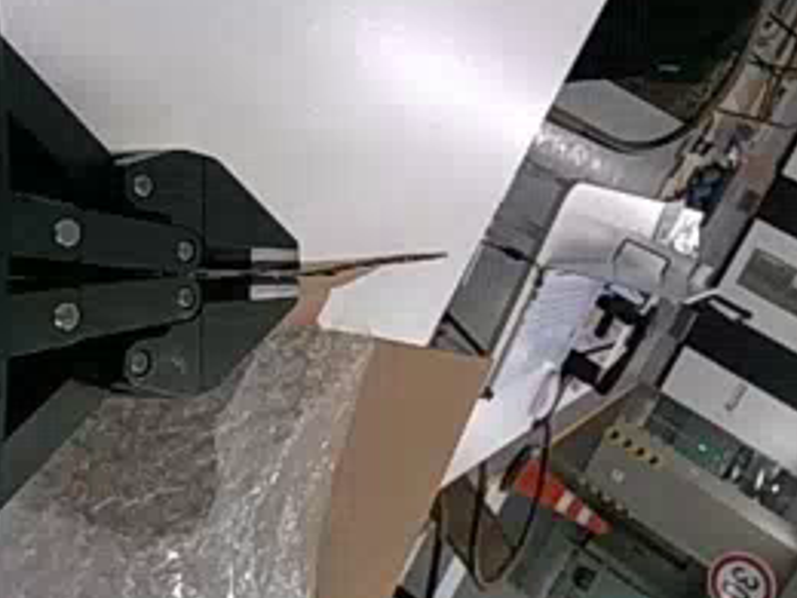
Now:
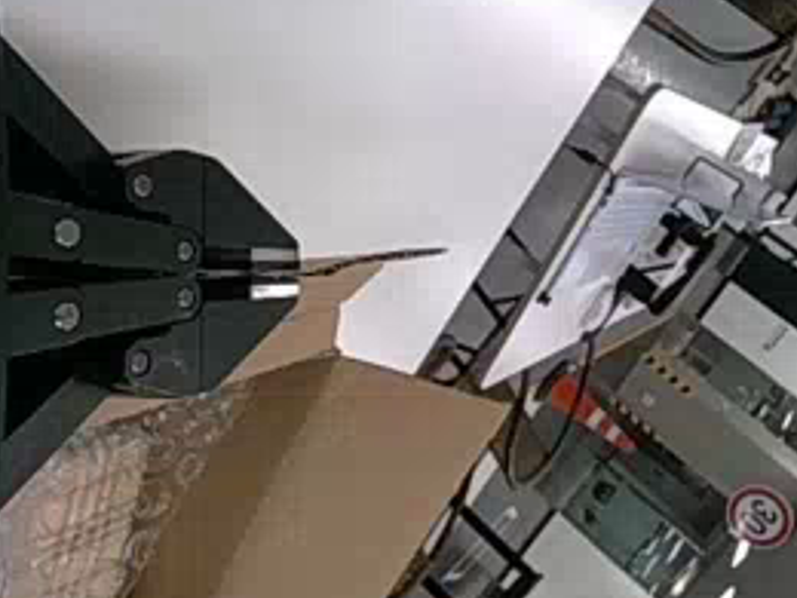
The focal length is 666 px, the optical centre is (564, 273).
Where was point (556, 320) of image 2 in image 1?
[505, 411]
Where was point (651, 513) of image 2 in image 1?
[635, 595]
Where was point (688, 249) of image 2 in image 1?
[625, 329]
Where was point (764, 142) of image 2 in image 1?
[690, 216]
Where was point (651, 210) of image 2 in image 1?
[583, 295]
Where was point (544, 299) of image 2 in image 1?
[488, 394]
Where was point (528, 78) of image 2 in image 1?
[430, 207]
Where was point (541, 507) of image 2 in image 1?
out of view
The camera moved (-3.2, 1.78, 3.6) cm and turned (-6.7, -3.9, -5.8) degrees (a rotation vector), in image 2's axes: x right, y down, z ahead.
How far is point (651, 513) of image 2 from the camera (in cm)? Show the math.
Same point in image 1: (635, 595)
Lens distortion: small
Without the rotation = (635, 595) rotated by (6.7, 3.9, 5.8) degrees = (649, 513)
Disparity in x = 649 − 651 = -2 px, too small to triangulate
Depth by eye ≈ 1030.0 cm
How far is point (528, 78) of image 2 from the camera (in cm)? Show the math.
Same point in image 1: (430, 207)
Lens distortion: small
Without the rotation = (430, 207) rotated by (6.7, 3.9, 5.8) degrees = (486, 117)
Disparity in x = 486 − 528 = -42 px
Pixels from centre = 486 − 564 = -78 px
Depth = (focal length × move right − pixels from centre × move ahead) ÷ disparity = (666 × (-3.2) − (-78) × 3.6) ÷ (-42) = (-2131.2 − (-280.8)) ÷ (-42) = -1850.4 ÷ (-42) = 44.1 cm
